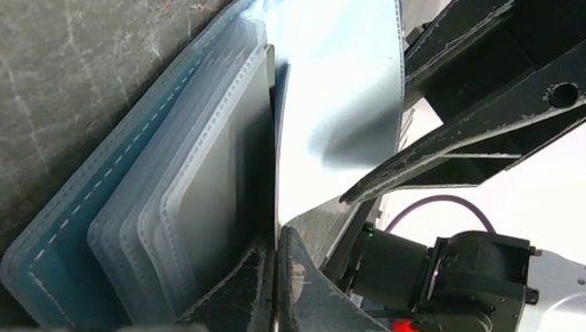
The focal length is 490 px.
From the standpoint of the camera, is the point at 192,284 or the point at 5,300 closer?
the point at 5,300

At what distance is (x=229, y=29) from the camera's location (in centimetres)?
11.4

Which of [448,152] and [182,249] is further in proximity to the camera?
[448,152]

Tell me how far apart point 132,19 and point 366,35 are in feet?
0.30

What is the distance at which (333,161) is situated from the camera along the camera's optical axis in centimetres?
18.9

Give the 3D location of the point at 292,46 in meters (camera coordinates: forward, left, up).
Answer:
(0.147, 0.000, 0.035)

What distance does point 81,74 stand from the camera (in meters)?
0.08

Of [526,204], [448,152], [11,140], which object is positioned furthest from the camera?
[526,204]

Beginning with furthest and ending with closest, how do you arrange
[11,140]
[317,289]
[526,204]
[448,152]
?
[526,204] > [448,152] > [317,289] > [11,140]

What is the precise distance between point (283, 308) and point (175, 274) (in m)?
0.03

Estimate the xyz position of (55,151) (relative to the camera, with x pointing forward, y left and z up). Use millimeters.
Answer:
(80, 39, 2)

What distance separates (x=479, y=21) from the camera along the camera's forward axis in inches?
7.09

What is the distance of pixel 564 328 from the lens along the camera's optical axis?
0.36 metres

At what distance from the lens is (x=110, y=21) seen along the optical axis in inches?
3.28

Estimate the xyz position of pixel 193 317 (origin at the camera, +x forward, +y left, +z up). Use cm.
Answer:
(8.2, 1.7, -2.6)

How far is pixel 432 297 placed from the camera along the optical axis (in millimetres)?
393

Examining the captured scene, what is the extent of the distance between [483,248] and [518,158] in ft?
0.72

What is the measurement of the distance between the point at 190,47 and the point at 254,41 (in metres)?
0.02

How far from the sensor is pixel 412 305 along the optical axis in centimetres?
40.5

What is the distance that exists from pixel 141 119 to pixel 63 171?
0.055 feet

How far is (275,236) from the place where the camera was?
0.433ft

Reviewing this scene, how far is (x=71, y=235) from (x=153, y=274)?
0.056 ft

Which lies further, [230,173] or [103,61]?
[230,173]
